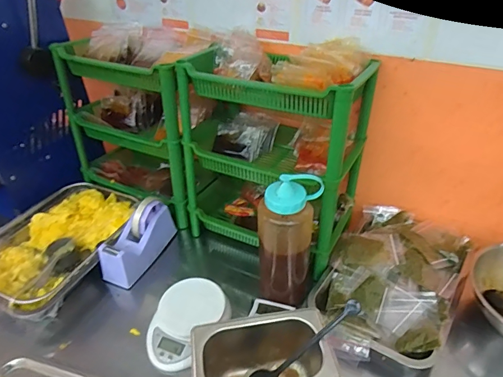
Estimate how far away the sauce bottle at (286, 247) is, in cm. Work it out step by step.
Edges: (295, 174), (272, 300)
Real size ≈ 20.1 cm
Size in the image = sqrt((295 - 272)^2 + (300 - 174)^2) = 128 px
Focal length ≈ 390 px
Depth = focal length * real size / size in the image = 390 * 20.1 / 128 = 61.2 cm
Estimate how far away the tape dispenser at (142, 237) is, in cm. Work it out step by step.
Edges: (168, 207), (103, 279)
Real size ≈ 18.3 cm
Size in the image = sqrt((168 - 103)^2 + (279 - 207)^2) = 97 px
Depth = focal length * real size / size in the image = 390 * 18.3 / 97 = 73.6 cm
